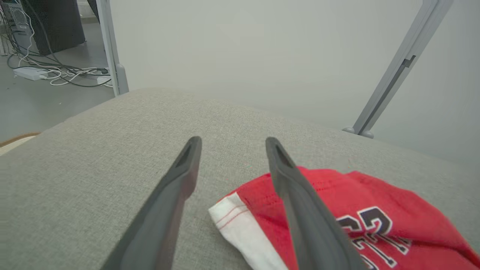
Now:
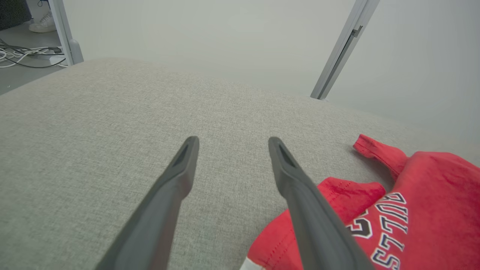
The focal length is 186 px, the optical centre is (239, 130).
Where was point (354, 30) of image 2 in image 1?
[405, 59]
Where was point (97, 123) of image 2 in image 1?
[143, 169]
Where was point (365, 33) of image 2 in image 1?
[418, 64]
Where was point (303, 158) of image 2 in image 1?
hidden
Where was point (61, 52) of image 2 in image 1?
[108, 73]
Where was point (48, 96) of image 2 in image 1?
[96, 133]
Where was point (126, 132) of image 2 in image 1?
hidden
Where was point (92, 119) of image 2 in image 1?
[138, 165]
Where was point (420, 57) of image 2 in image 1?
out of view
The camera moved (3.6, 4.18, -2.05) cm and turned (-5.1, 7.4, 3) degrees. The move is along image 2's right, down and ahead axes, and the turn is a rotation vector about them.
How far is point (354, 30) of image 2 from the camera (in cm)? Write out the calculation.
In image 1: (405, 59)
Lens distortion: too large to triangulate
Depth by eye ≈ 56.3 cm
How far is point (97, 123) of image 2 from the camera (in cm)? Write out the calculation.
In image 1: (143, 169)
Lens distortion: small
With the camera's turn undone = (143, 169) rotated by (5.1, -7.4, -3) degrees = (114, 160)
Parallax in y = 160 - 123 = 37 px
Pixels from centre = 160 - 130 = 30 px
Depth = (focal length × move down - pixels from centre × move ahead) / parallax = (186 × 4.18 - 30 × (-2.05)) / 37 = (777.48 - (-61.5)) / 37 = 838.98 / 37 = 22.7 cm
